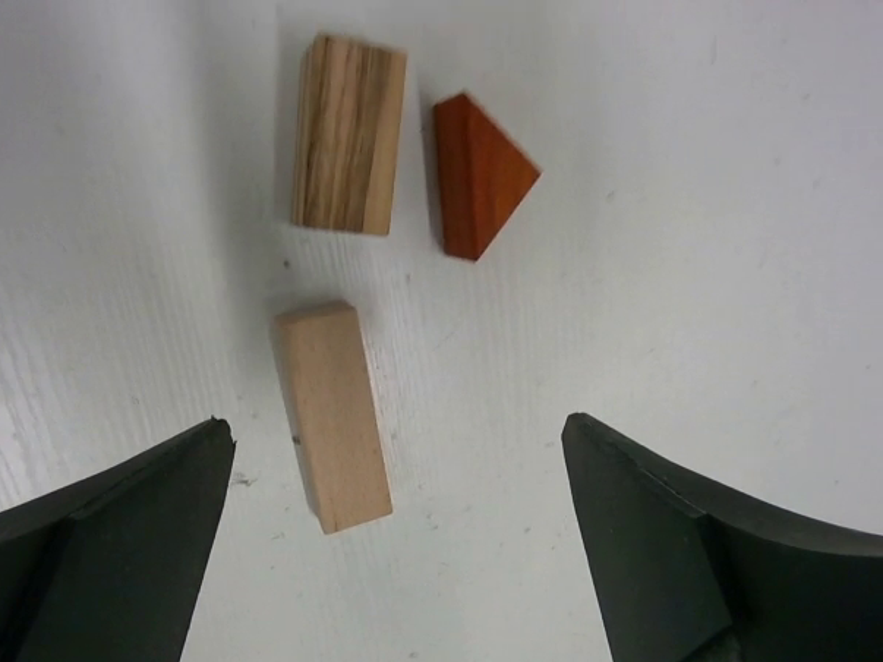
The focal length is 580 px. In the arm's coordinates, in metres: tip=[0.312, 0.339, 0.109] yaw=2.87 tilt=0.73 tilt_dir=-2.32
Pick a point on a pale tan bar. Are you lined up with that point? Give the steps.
Pale tan bar: at (334, 415)
Spot straight below the gripper: (328, 365)
Gap right in the picture ≈ 0.002 m
Gap up in the picture ≈ -0.020 m
Picture right, in the arm's axes = (cos(yaw), sin(yaw)) = (cos(2.87), sin(2.87)) = (-0.963, 0.268)
Picture up, in the arm's axes = (-sin(yaw), cos(yaw)) = (-0.268, -0.963)
Move = gap right · picture right + gap up · picture up = 0.002 · (-0.963, 0.268) + (-0.020) · (-0.268, -0.963) = (0.003, 0.020) m
New position = tip + move = (0.312, 0.339) + (0.003, 0.020) = (0.315, 0.359) m
Length of the move = √(0.003² + 0.020²) = 0.02022 m
Lined up (within 0.02 m)? 0.02022 ≥ 0.02, so no
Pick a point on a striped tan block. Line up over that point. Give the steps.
Striped tan block: at (350, 135)
Spot straight below the gripper: (328, 365)
Gap right in the picture ≈ 0.008 m
Gap up in the picture ≈ 0.079 m
Picture right, in the arm's axes = (cos(yaw), sin(yaw)) = (cos(2.87), sin(2.87)) = (-0.963, 0.268)
Picture up, in the arm's axes = (-sin(yaw), cos(yaw)) = (-0.268, -0.963)
Move = gap right · picture right + gap up · picture up = 0.008 · (-0.963, 0.268) + 0.079 · (-0.268, -0.963) = (-0.029, -0.074) m
New position = tip + move = (0.312, 0.339) + (-0.029, -0.074) = (0.283, 0.265) m
Length of the move = √((-0.029)² + (-0.074)²) = 0.079 m
Already lined up (within 0.02 m)? 0.079 ≥ 0.02, so no
